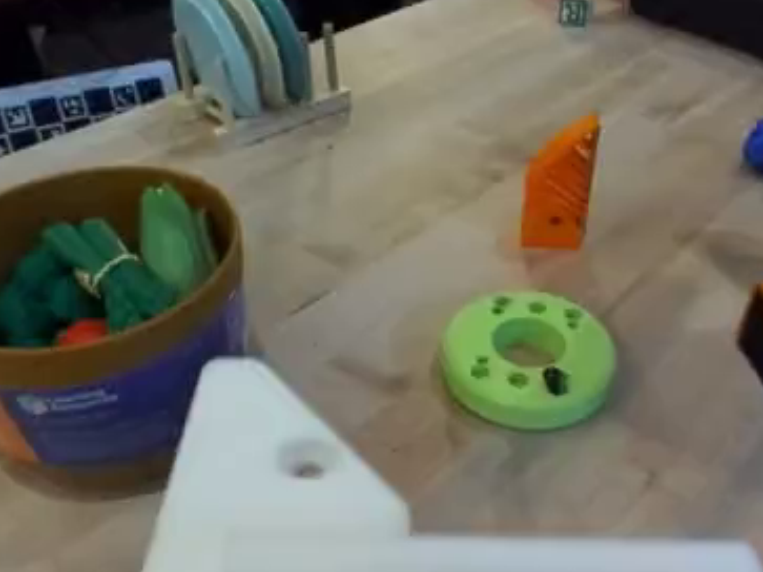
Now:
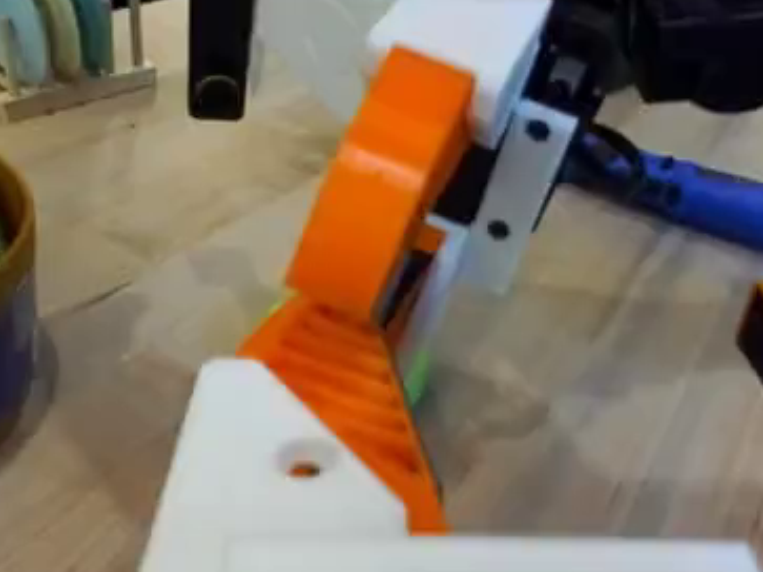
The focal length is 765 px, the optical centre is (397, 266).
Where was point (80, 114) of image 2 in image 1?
[285, 140]
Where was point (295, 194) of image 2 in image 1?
[479, 201]
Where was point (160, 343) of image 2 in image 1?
[354, 347]
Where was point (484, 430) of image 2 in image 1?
[672, 435]
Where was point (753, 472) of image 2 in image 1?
out of view
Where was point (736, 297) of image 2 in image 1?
out of view
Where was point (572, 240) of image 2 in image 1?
out of view
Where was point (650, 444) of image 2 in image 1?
out of view
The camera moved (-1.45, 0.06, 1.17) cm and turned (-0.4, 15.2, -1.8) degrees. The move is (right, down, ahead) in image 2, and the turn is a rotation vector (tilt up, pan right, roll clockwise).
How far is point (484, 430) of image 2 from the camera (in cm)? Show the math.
Same point in image 1: (672, 435)
Lens distortion: small
Corrected for the turn = (672, 435) rotated by (0.4, -15.2, 1.8) degrees = (453, 425)
Parallax in x = 453 − 484 = -31 px
Pixels from centre = 453 − 397 = 56 px
Depth = (focal length × move right − pixels from centre × move ahead) ÷ parallax = (765 × (-1.45) − 56 × 1.17) ÷ (-31) = (-1109.25 − 65.52) ÷ (-31) = -1174.77 ÷ (-31) = 37.9 cm
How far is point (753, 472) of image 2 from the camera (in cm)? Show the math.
Same point in image 1: out of view, so can't triangulate
Depth by eye ≈ 39.3 cm
